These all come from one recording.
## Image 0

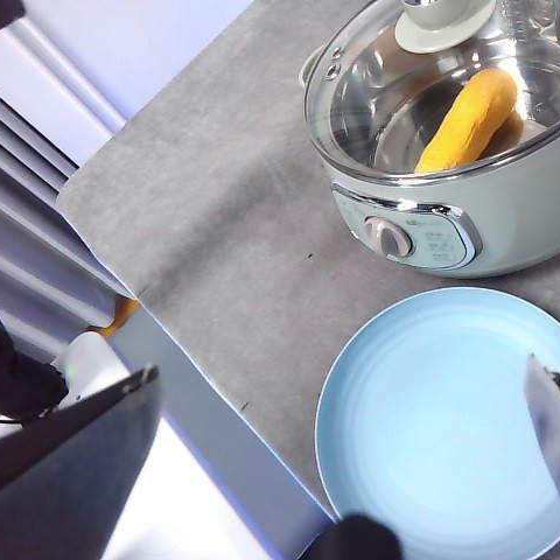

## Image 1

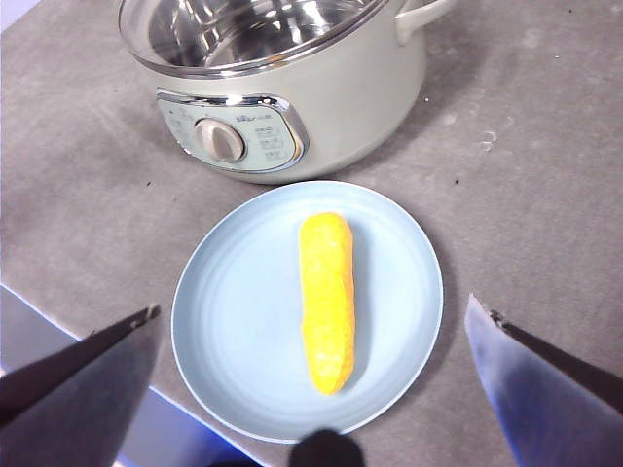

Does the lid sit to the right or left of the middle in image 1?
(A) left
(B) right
A
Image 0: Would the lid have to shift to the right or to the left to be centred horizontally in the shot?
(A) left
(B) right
A
